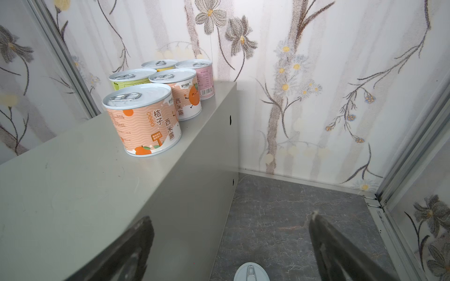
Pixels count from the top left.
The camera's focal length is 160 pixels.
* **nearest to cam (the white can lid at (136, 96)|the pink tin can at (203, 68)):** white can lid
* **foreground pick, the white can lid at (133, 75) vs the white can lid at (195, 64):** white can lid at (133, 75)
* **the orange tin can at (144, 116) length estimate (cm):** 9.6
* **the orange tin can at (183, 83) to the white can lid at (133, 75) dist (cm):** 11.0
